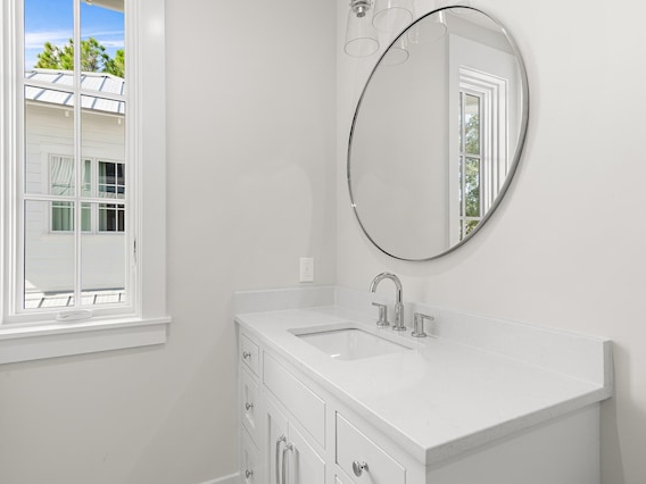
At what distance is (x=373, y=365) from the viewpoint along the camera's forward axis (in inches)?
42.0

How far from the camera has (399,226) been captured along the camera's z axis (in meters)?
1.56

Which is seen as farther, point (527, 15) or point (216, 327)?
point (216, 327)

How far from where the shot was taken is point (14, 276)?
4.73ft

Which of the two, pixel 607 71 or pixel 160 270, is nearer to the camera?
pixel 607 71

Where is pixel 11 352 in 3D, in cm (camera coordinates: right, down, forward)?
(-113, 40, 136)

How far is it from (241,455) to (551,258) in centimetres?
153

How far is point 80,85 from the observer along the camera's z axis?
1.56 metres

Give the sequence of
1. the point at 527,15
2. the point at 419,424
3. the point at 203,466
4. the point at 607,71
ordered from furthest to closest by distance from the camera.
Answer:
the point at 203,466 > the point at 527,15 > the point at 607,71 > the point at 419,424

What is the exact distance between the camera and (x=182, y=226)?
1653mm

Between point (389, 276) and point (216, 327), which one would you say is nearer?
point (389, 276)

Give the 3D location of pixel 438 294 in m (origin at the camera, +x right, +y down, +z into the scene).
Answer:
(0.43, 0.20, 1.39)

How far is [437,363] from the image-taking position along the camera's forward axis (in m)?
1.10

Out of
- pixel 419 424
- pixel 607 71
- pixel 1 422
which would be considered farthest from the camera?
pixel 1 422

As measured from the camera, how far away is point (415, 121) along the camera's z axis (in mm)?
1484

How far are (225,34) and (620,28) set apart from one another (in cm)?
150

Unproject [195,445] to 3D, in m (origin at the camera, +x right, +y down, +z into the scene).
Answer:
(-0.57, 0.91, 1.68)

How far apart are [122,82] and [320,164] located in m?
0.97

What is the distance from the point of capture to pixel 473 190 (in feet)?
4.08

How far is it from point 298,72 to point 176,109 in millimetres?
647

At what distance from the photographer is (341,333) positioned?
1601 mm

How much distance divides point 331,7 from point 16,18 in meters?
1.41

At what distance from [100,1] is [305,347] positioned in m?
1.68
